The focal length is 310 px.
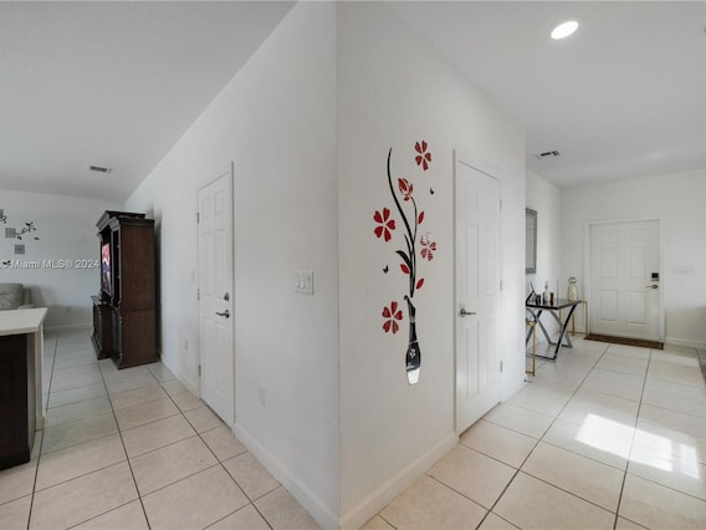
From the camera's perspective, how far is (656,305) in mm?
5248

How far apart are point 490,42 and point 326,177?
1.52 meters

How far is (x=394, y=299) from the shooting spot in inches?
70.5

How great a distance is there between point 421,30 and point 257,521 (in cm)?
290

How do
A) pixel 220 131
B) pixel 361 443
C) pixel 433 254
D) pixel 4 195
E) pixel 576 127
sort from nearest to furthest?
pixel 361 443 < pixel 433 254 < pixel 220 131 < pixel 576 127 < pixel 4 195

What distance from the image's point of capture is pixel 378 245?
1.69 meters

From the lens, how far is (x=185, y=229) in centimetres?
319

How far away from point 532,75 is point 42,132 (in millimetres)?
4597

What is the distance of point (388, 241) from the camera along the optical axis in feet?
5.73

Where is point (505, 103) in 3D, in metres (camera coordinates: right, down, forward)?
(1.34, -1.43, 2.84)

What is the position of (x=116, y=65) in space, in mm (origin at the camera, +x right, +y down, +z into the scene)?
(-1665, -1398, 2105)

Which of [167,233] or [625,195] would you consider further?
[625,195]

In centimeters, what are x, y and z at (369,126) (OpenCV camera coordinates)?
(8, -72, 164)

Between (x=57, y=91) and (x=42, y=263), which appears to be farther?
(x=42, y=263)

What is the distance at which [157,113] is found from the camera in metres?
2.79

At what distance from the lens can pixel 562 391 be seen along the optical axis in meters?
3.25

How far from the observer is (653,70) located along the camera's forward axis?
2.43 metres

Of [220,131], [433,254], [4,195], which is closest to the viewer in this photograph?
[433,254]

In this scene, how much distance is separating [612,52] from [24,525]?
175 inches

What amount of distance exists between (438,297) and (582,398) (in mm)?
2143

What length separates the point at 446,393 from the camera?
2.20 metres

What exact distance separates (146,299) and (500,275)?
4168mm

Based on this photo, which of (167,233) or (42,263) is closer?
(167,233)
